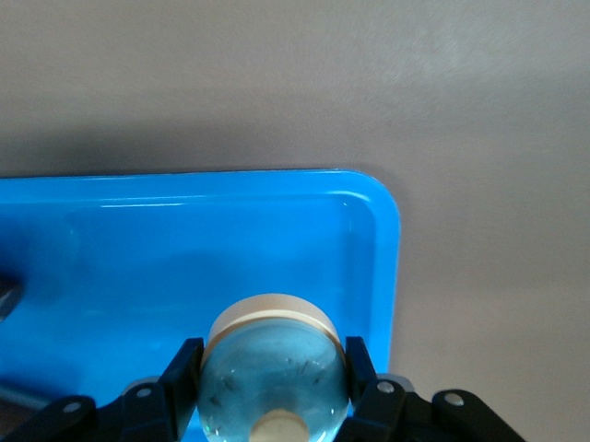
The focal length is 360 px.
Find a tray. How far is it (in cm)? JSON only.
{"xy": [130, 262], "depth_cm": 24.0}
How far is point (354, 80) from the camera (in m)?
0.212
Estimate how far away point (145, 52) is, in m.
0.201
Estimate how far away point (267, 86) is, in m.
0.210
